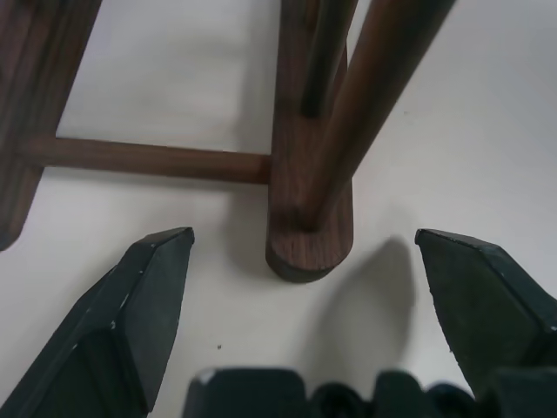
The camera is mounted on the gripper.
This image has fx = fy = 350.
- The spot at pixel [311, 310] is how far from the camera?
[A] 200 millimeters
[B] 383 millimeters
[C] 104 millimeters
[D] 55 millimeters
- C
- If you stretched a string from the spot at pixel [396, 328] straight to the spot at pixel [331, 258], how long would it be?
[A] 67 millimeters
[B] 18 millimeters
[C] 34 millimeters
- C
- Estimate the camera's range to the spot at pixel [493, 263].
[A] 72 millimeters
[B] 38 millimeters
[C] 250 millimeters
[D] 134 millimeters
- A
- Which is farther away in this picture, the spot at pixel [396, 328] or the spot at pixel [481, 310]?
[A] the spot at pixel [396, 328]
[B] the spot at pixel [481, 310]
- A
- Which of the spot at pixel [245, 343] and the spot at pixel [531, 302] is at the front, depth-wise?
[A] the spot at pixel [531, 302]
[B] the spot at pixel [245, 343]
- A
